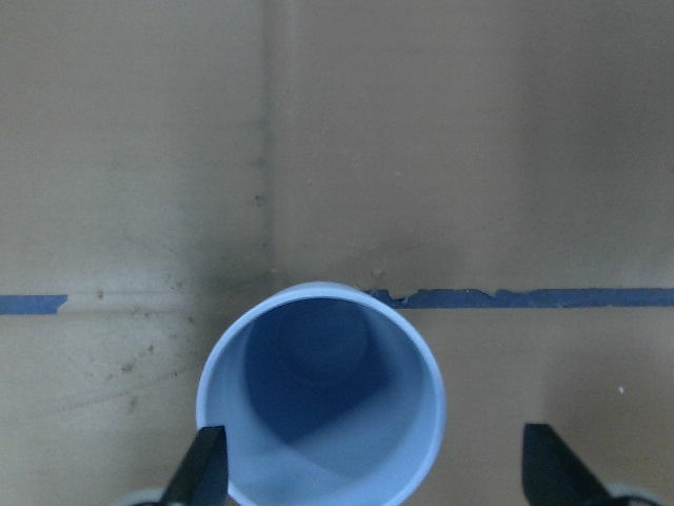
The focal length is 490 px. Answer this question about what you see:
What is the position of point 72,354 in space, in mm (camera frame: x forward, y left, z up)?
(254, 141, -53)

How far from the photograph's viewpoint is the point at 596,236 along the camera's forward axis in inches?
10.21

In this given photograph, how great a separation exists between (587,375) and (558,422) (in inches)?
1.17

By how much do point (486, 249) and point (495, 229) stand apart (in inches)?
0.46

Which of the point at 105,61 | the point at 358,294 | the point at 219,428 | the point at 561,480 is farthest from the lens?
the point at 105,61

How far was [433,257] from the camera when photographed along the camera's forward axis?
0.257 m

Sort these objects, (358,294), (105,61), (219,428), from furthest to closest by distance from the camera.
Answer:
(105,61), (358,294), (219,428)

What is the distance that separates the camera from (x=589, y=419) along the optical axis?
0.267 m

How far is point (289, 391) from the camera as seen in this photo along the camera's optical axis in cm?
23.9

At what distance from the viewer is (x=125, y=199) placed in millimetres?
249

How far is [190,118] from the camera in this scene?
24.7cm

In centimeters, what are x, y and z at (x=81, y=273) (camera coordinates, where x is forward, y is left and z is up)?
(25.1, 13.4, -1.1)

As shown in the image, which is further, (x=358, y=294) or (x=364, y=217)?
(x=364, y=217)

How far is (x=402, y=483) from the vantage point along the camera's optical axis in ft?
0.522

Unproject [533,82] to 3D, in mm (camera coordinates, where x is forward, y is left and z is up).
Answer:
(252, -99, 88)

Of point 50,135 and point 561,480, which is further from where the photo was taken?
point 50,135

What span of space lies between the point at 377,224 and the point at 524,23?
128 mm

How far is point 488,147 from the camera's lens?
25.4cm

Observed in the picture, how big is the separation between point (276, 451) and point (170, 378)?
0.095 meters

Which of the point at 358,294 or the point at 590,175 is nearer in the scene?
the point at 358,294

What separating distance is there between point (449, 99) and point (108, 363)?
224mm

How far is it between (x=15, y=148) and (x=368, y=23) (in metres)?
0.189

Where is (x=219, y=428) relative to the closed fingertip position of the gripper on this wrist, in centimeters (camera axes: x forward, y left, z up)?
(-2.0, 4.7, 0.8)

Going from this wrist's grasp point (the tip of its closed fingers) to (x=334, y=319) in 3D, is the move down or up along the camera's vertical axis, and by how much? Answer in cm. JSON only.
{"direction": "up", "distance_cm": 2.3}

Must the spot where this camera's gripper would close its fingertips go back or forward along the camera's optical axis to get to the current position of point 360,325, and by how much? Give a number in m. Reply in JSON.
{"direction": "forward", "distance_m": 0.095}

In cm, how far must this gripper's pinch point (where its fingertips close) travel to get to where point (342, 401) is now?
8.2

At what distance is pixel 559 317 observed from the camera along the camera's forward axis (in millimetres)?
262
